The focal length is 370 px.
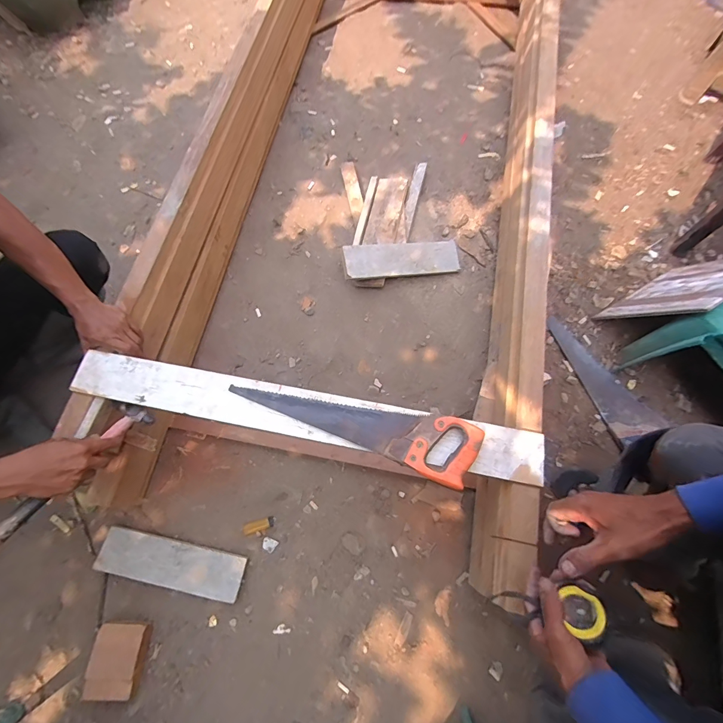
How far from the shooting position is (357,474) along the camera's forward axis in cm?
93.5

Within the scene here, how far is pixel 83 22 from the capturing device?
4.438 feet

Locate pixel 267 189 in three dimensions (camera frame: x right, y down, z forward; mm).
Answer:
(-296, -544, 1187)

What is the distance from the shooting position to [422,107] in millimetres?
1279

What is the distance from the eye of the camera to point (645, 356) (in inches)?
33.46

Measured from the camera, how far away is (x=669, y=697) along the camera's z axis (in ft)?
1.508

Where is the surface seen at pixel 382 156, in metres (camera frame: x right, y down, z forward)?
(0.069, -0.661, 1.211)

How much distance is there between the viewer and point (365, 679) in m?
0.789

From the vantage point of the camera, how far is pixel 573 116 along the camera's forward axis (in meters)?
1.199

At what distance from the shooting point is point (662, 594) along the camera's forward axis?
780mm

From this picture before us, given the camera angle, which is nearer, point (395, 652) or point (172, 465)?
point (395, 652)

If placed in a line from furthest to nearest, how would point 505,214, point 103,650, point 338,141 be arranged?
point 338,141
point 505,214
point 103,650

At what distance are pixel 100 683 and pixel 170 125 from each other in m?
1.542

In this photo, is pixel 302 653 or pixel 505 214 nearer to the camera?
pixel 302 653

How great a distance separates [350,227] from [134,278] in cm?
61.2

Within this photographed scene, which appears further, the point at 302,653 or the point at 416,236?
the point at 416,236

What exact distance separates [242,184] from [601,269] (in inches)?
41.40

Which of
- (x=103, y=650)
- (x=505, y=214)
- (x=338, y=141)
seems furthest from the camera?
(x=338, y=141)

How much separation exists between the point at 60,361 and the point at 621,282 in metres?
1.528

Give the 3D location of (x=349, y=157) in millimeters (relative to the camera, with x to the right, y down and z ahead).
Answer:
(-38, -665, 1221)

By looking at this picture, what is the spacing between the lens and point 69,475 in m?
0.601

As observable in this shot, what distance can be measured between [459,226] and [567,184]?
35.8 centimetres

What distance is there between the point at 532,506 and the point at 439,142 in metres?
1.123
